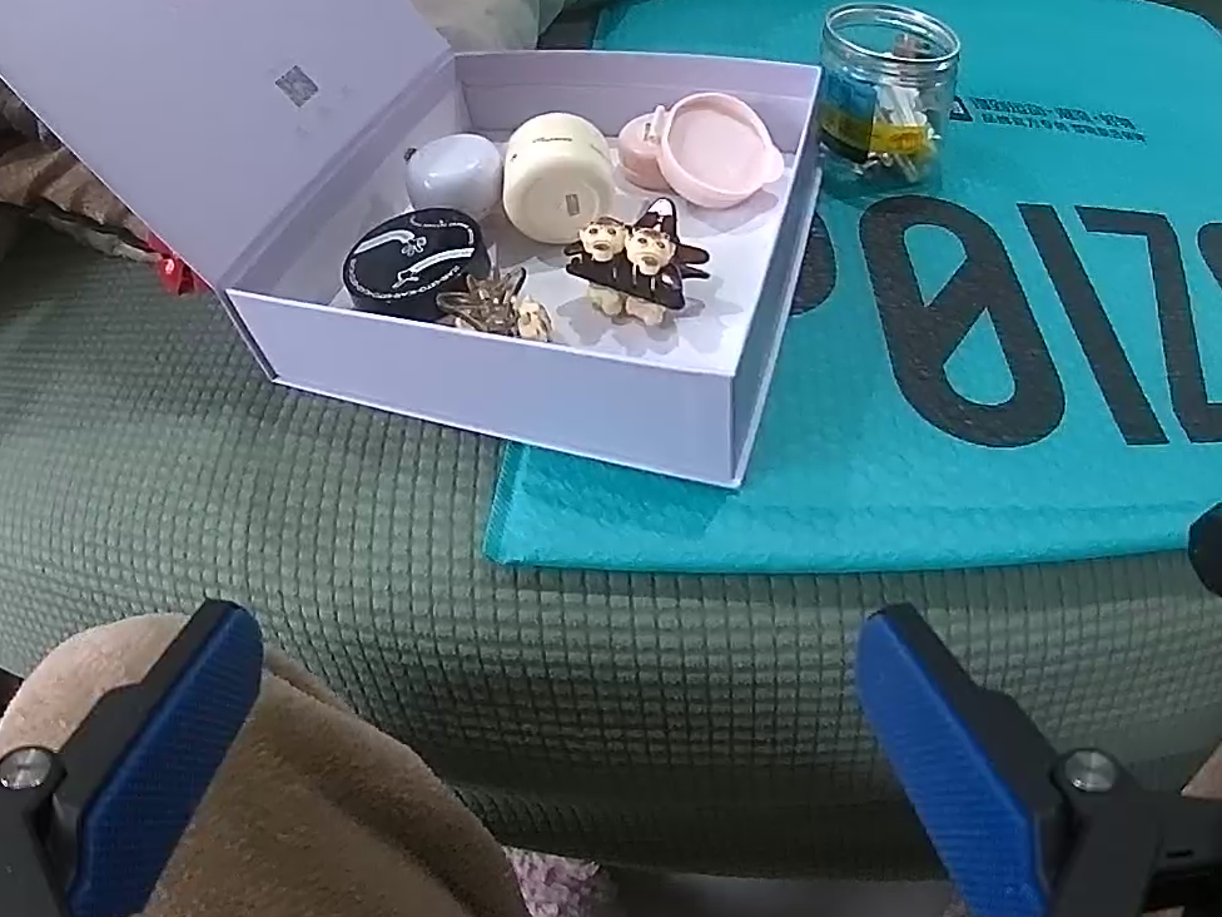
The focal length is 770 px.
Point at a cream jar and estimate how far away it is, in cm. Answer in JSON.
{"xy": [555, 159], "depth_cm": 35.2}
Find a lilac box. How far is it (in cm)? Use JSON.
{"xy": [172, 6], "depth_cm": 32.0}
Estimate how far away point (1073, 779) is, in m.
0.06
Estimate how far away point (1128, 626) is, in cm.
23.8
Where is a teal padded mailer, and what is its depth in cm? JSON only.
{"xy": [1076, 341], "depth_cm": 31.4}
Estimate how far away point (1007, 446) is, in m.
0.28
